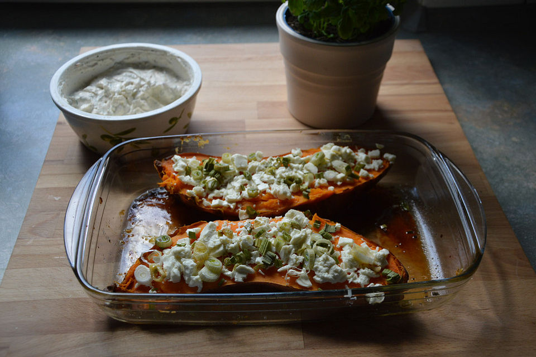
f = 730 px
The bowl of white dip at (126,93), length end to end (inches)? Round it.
approx. 6in
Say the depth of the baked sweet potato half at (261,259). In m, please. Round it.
approx. 0.60m
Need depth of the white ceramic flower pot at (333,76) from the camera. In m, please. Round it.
approx. 0.74m
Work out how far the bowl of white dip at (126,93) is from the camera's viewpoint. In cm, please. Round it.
approx. 74cm
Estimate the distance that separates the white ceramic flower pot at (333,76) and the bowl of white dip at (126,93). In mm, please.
approx. 210mm
